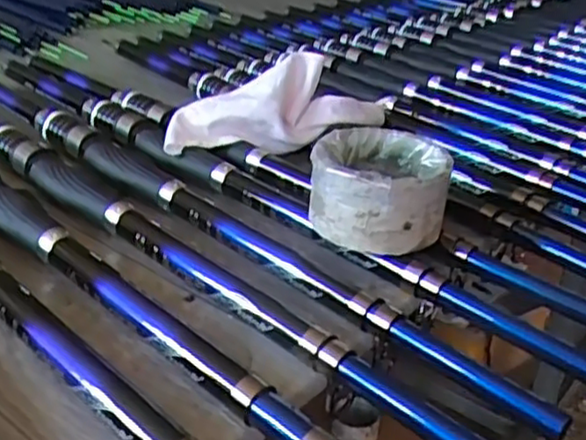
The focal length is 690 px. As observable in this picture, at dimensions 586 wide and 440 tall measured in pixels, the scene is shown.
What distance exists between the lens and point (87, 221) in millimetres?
442

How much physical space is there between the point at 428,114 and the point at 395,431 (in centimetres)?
74.7

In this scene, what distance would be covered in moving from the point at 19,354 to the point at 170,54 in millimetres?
504

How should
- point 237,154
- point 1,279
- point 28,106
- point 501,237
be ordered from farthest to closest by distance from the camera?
point 28,106 → point 237,154 → point 501,237 → point 1,279

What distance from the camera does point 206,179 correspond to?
498 millimetres

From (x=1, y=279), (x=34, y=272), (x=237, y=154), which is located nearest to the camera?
(x=1, y=279)

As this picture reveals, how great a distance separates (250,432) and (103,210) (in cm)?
19.8

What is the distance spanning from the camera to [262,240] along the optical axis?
406 mm

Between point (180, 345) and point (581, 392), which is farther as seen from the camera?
point (581, 392)

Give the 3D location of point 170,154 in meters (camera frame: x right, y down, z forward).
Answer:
(-0.091, -0.049, 0.508)

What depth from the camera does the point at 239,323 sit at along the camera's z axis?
14.04 inches

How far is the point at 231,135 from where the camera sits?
0.532 meters

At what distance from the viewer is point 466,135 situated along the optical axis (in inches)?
22.98

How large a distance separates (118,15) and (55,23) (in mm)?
92

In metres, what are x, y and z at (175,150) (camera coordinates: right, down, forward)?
(-0.087, -0.052, 0.506)

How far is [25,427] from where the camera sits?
0.292m

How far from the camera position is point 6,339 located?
33.8 centimetres

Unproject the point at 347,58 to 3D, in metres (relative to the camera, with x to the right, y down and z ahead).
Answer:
(0.063, -0.187, 0.796)

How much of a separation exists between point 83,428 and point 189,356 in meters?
0.055

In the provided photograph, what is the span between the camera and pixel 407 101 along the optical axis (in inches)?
26.14

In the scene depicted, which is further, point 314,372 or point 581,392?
point 581,392

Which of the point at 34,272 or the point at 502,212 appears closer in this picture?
the point at 34,272

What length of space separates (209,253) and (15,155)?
6.92 inches
